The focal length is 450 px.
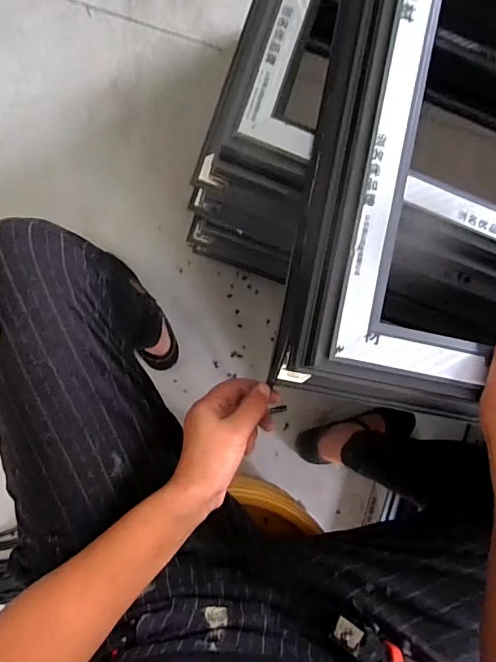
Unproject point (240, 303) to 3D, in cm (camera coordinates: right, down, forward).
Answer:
(-1.6, -5.4, 91.1)

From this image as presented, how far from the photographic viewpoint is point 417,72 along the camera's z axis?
39.2 centimetres

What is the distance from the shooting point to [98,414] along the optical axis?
1.275ft

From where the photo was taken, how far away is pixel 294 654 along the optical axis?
35.4cm

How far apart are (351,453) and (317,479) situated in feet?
0.562

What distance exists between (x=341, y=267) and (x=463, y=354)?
125 millimetres

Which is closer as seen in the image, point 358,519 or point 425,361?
point 425,361

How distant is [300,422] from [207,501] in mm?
572

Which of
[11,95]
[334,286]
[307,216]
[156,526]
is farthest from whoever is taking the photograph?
[11,95]

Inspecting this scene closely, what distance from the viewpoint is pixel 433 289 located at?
0.615 metres

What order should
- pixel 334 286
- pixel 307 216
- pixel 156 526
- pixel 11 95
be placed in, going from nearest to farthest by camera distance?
pixel 156 526
pixel 334 286
pixel 307 216
pixel 11 95

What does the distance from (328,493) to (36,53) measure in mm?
1045

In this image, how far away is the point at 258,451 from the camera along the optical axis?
0.880 metres

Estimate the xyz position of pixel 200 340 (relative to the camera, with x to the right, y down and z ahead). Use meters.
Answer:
(-0.098, 0.022, 0.903)

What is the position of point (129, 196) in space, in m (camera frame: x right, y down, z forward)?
(-0.237, -0.264, 0.896)

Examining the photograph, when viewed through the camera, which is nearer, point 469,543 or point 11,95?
point 469,543

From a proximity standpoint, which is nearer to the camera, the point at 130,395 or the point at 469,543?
the point at 130,395

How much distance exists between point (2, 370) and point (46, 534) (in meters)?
0.149

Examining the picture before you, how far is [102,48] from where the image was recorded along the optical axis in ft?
2.953

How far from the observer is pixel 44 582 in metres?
0.318

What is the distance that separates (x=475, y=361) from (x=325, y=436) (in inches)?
19.26

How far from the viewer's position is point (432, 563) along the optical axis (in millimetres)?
462

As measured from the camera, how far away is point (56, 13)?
35.02 inches
